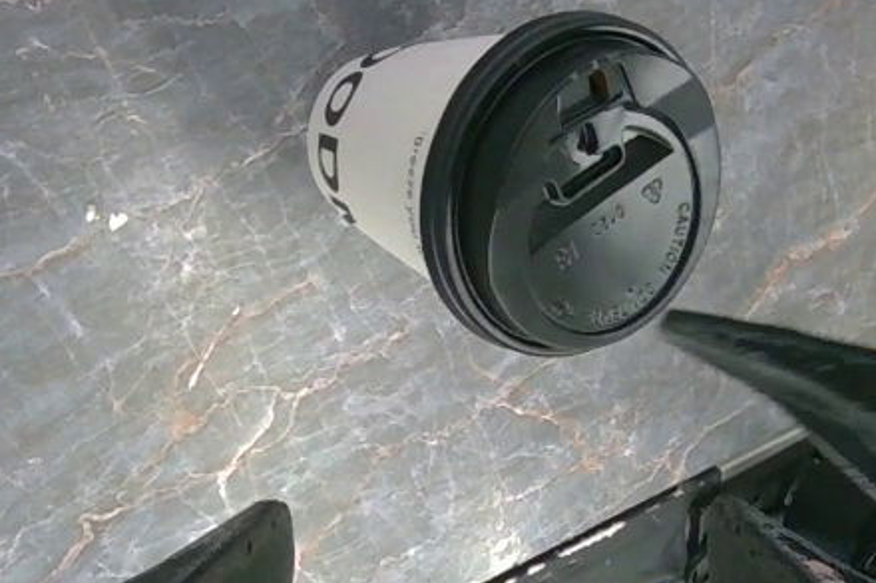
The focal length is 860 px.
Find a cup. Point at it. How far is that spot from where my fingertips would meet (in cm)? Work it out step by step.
Where the fingertips would meet: at (496, 520), depth ~ 14.9 cm
Cup: at (514, 150), depth ~ 19.8 cm
Forward = object depth - fingertip depth = 19.8 - 14.9 = 4.9 cm
Right of the fingertips ~ 0.4 cm
Down from the fingertips ~ -7.9 cm
Straight-line distance = sqrt(forward**2 + right**2 + down**2) = sqrt(4.9**2 + 0.4**2 + (-7.9)**2) = 9.3 cm
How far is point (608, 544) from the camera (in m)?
0.474
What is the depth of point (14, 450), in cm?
27.3
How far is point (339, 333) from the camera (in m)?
0.327
